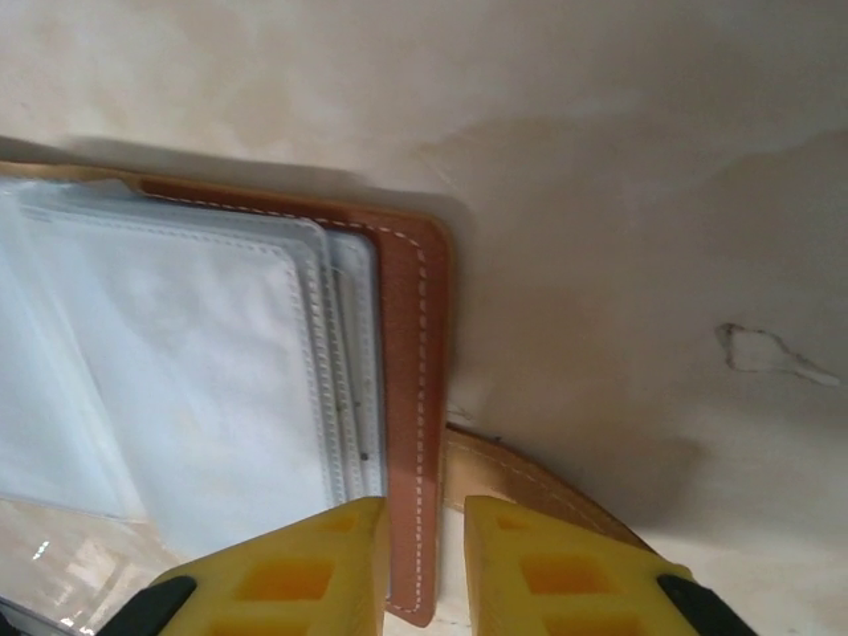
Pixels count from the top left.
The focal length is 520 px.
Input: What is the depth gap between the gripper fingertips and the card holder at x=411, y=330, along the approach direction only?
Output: 7 millimeters along the approach axis.
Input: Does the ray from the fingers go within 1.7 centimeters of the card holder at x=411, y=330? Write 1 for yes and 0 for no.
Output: 0
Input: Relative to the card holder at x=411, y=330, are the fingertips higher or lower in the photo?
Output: The fingertips are lower in the photo.
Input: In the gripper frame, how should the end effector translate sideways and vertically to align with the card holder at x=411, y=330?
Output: Go 3 millimeters to the left and 35 millimeters up.
